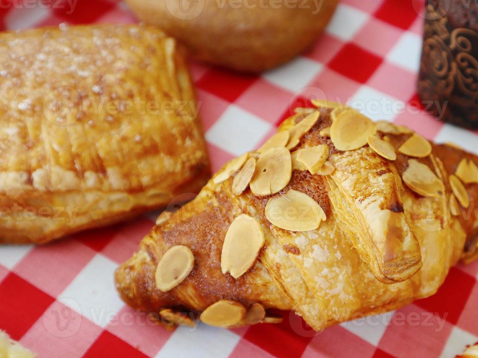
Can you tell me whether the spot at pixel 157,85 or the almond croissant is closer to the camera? Weighing the spot at pixel 157,85 against the almond croissant for camera distance, the nearer is the almond croissant.
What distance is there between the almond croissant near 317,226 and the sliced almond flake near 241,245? In the real scene, the almond croissant near 317,226 and the sliced almond flake near 241,245 are separated by 2.6 centimeters, point to point.
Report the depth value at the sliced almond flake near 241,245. The camera's distance to the sliced almond flake near 241,245 comes out to 23.1 centimeters.
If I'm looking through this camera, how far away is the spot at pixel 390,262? The camera depth at the spot at pixel 390,262 is 21.7 centimeters.
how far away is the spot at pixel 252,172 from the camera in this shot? The distance between the lens and the spot at pixel 252,172 is 23.5 centimeters.
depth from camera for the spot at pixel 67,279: The spot at pixel 67,279 appears at a camera distance of 26.9 centimeters.
